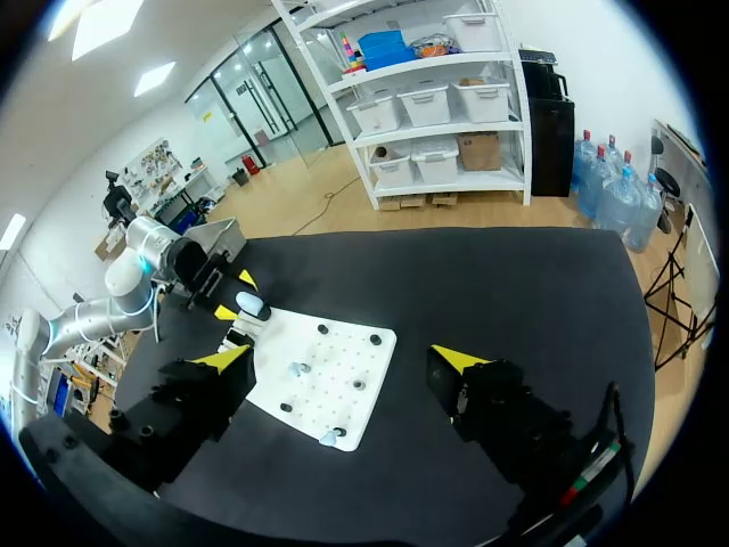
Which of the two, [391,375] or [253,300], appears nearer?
[391,375]

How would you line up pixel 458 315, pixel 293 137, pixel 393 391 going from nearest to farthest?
pixel 393 391 → pixel 458 315 → pixel 293 137

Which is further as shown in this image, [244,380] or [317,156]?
[317,156]

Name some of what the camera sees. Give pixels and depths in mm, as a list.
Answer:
- board (343, 399): 251 mm

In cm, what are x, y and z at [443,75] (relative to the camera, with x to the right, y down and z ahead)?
(66.9, -136.0, 122.3)

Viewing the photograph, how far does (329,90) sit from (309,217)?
1.193 metres

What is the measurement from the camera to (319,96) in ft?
9.466

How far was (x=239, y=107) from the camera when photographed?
3.404 m

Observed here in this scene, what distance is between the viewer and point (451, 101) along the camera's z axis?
1225 mm

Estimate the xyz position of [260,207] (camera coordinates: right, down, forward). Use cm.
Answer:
(-113.5, -73.5, 285.0)

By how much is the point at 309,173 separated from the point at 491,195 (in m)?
2.292

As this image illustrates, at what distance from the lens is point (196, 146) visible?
3861 mm

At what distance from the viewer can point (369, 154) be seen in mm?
1669

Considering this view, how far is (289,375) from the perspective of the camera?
29.9cm

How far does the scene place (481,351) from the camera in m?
0.231

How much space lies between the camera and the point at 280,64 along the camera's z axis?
243.8 cm

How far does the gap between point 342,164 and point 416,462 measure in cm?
298.3

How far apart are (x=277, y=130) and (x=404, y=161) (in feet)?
10.522
